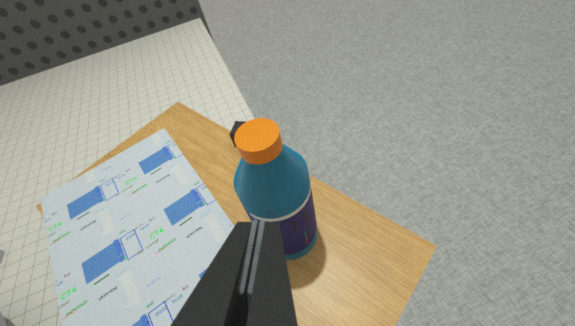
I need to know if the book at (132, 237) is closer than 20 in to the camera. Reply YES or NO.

YES

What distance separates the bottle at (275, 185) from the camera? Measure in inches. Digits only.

7.7

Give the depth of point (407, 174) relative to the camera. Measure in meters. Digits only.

1.097

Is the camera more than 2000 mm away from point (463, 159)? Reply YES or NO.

NO

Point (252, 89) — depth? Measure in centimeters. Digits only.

158.3

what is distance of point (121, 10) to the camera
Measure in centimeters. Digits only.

60.5

